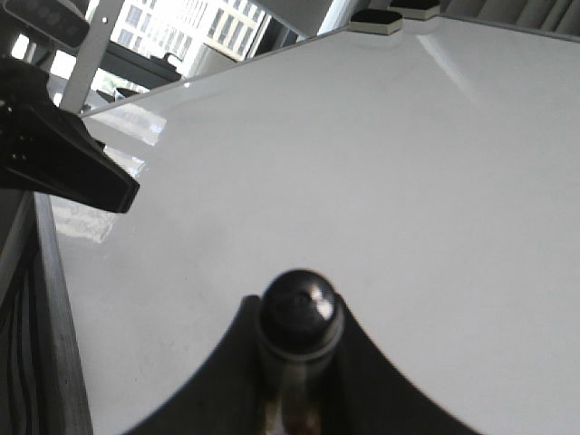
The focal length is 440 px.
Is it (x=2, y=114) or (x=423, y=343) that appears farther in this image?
(x=423, y=343)

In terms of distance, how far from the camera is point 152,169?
0.625 meters

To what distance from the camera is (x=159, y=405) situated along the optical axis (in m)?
0.335

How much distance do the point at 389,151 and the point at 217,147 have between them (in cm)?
24.9

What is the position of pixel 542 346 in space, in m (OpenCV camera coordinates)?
(0.180, 0.100, 0.324)

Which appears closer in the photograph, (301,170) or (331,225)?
(331,225)

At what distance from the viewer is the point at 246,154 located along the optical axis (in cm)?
61.2

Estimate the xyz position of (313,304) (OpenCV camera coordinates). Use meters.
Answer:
(0.004, 0.018, 0.084)

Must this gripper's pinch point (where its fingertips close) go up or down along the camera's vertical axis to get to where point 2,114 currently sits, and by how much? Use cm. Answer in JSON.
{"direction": "up", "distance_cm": 8.2}

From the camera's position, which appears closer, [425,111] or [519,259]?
[519,259]

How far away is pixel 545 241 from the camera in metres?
0.396

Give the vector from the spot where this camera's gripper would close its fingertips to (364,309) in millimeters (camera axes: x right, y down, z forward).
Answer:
(59, 54, 257)

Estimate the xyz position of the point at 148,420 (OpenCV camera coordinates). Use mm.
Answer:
(-22, 31, 66)

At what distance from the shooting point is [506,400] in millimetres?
299

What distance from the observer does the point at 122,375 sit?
1.184ft

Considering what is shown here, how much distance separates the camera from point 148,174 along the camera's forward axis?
2.020ft

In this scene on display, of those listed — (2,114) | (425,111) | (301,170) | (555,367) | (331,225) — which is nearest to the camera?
(2,114)

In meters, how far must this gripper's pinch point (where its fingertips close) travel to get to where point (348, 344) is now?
0.034

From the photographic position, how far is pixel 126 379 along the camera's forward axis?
0.358 meters

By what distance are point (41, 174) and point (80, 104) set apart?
27.41 inches

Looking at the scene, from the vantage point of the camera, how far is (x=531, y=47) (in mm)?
716

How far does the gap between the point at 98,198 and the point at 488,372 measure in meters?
0.285

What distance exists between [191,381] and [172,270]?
39.3 cm

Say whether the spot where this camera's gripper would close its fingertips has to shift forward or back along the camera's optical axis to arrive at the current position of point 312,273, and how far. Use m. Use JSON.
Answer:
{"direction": "back", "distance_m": 0.027}

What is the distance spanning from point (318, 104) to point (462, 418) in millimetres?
501

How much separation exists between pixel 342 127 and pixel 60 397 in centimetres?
45.1

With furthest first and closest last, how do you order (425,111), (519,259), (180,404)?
(425,111) → (519,259) → (180,404)
